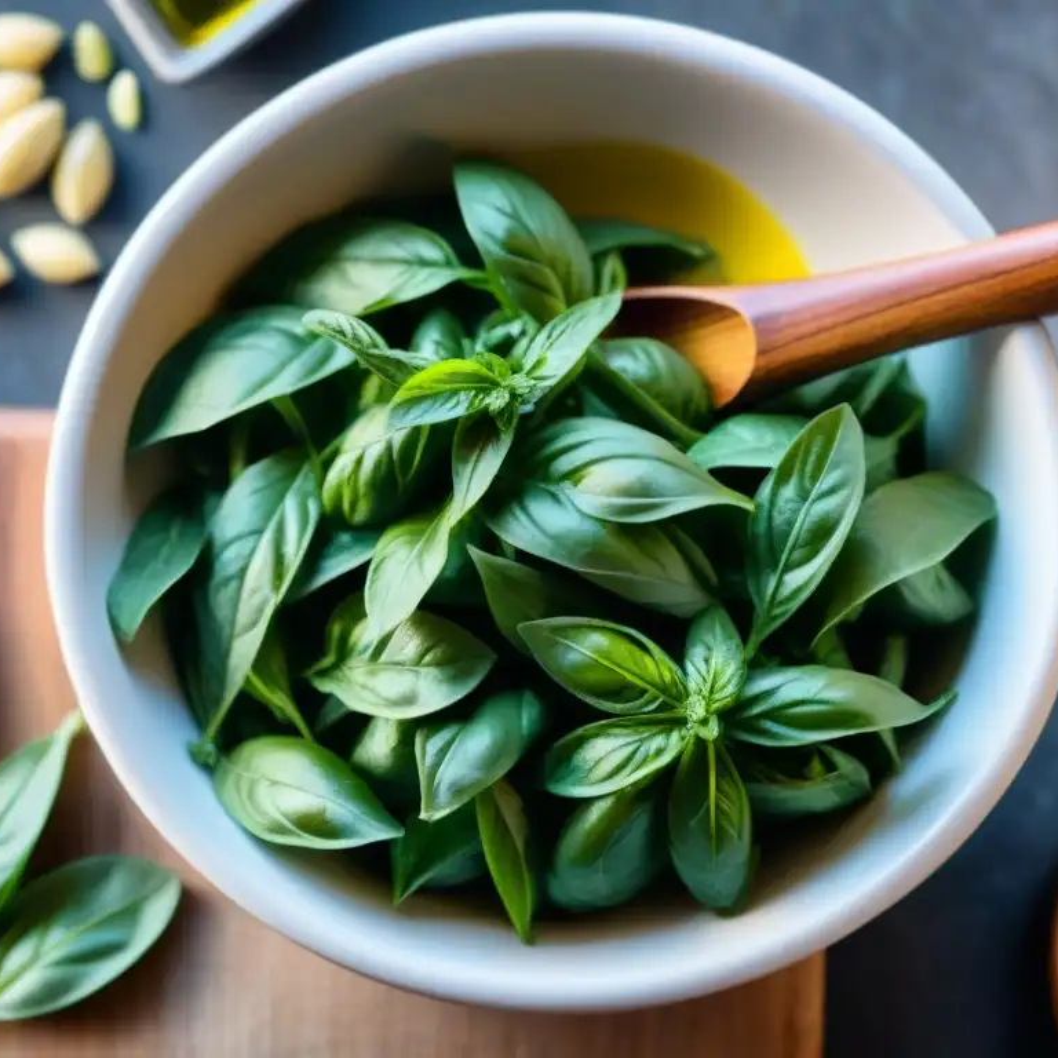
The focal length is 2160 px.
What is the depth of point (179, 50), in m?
0.526
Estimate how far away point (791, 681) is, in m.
0.395
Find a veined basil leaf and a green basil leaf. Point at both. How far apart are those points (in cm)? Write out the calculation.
Veined basil leaf: pixel (803, 517), depth ≈ 39.8 cm
Green basil leaf: pixel (255, 561), depth ≈ 41.7 cm
Gap across the image ≈ 10.4 cm
Depth gap = 41.7 − 39.8 = 1.9 cm
Total distance = √(gap across the image² + depth gap²) = √(10.4² + 1.9²) = 10.6 cm
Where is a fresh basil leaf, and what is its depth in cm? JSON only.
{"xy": [58, 944], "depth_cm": 46.8}
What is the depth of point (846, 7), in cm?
54.8
